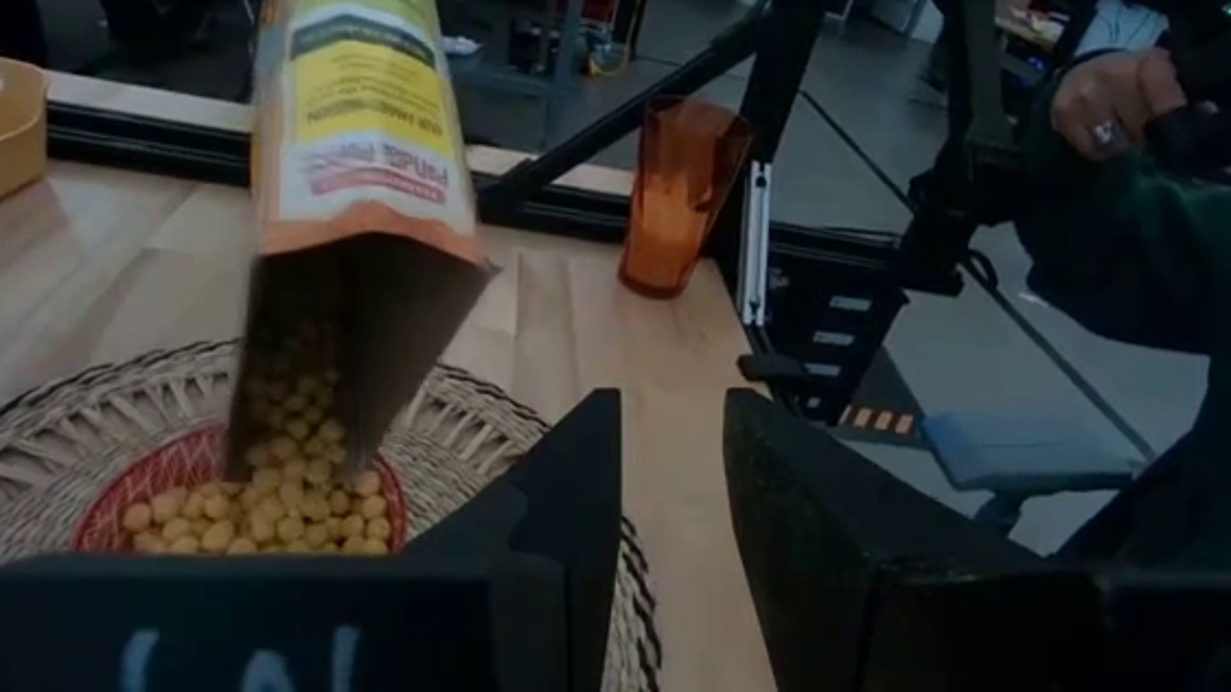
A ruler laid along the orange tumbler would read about 0.170 m.
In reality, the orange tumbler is 0.072 m wide.
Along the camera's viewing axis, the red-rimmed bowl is 0.296 m out.
